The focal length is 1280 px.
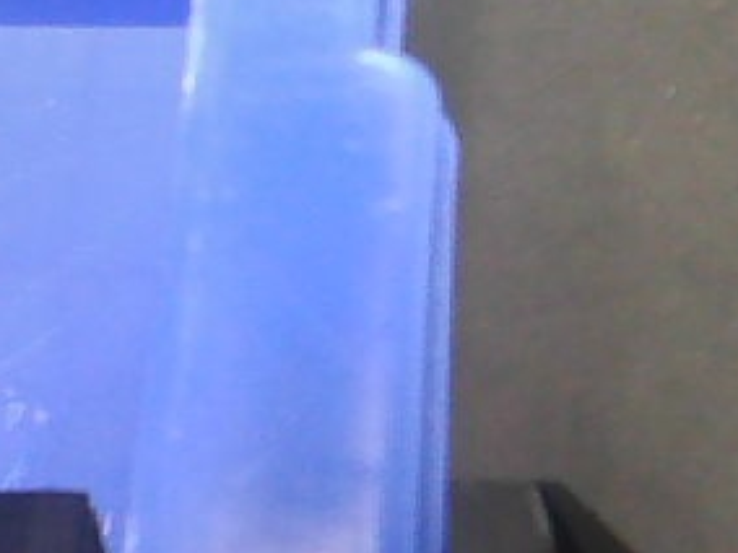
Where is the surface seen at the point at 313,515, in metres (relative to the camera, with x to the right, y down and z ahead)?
(-0.004, 0.018, 0.097)

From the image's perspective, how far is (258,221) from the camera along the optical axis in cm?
10.3

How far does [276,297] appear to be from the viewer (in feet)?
0.33

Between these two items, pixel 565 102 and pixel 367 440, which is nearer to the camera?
pixel 367 440

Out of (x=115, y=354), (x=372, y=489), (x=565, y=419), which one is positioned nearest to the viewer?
(x=372, y=489)

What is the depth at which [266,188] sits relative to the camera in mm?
103

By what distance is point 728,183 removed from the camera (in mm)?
530

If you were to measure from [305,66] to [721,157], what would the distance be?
0.45m

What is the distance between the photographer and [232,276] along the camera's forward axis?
0.10 metres

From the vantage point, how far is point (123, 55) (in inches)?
11.85

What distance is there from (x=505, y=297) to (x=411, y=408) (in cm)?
40.6

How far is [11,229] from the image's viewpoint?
285 millimetres

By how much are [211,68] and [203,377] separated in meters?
0.03

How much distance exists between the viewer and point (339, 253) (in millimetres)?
103

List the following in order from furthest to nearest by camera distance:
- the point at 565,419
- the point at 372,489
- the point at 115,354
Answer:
the point at 565,419 > the point at 115,354 > the point at 372,489

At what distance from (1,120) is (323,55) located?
0.670 ft

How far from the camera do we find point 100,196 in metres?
0.29

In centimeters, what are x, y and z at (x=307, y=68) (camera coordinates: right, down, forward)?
(-0.5, -1.8, 10.8)

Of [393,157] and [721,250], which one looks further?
[721,250]

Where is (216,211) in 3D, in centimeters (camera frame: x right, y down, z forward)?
(-1.2, -0.5, 10.3)

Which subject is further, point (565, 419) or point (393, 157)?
point (565, 419)
